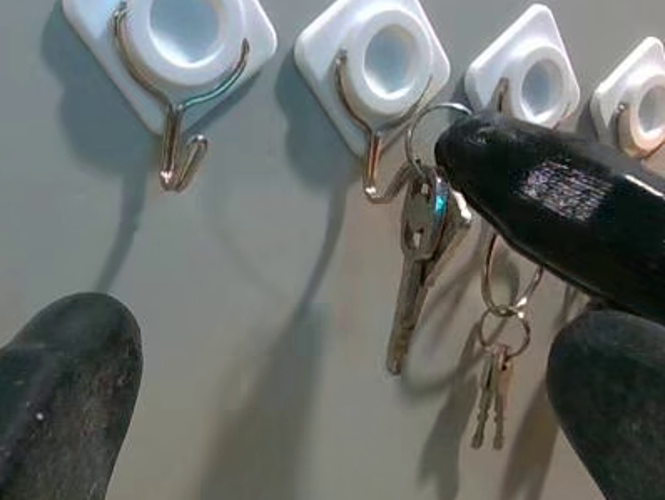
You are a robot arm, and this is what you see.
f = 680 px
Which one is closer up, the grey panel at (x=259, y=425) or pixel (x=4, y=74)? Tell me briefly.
Going with pixel (x=4, y=74).
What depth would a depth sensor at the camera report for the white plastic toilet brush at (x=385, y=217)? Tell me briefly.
I can't spot any white plastic toilet brush.
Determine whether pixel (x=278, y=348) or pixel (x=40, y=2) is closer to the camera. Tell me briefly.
Pixel (x=40, y=2) is closest.
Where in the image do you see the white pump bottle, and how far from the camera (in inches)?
I can't tell, because I don't see any white pump bottle.
